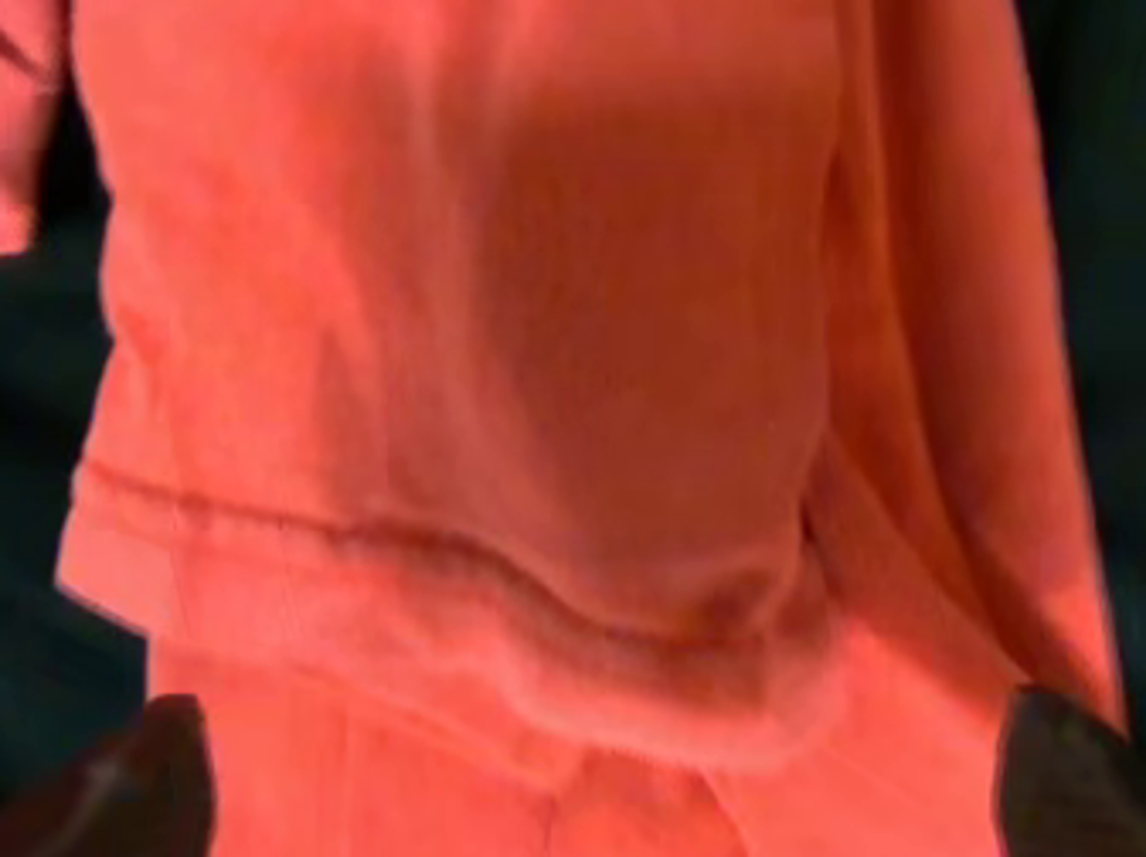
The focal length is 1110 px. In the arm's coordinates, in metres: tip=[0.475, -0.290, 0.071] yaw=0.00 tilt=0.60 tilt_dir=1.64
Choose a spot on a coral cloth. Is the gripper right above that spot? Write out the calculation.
Coral cloth: at (579, 522)
Where the gripper would land: (609, 726)
Gap right in the image ≈ -0.003 m
Gap up in the image ≈ 0.023 m
Image right, in the arm's axes = (cos(yaw), sin(yaw)) = (cos(0.00), sin(0.00)) = (1.000, 0.000)
Image up, in the arm's axes = (-sin(yaw), cos(yaw)) = (0.000, 1.000)
Move = gap right × image right + gap up × image up = -0.003 × (1.000, 0.000) + 0.023 × (0.000, 1.000) = (-0.003, 0.023) m
New position = tip + move = (0.475, -0.290) + (-0.003, 0.023) = (0.472, -0.267) m
Length of the move = √((-0.003)² + 0.023²) = 0.023 m
Lined up (within 0.02 m)? 0.023 ≥ 0.02, so no
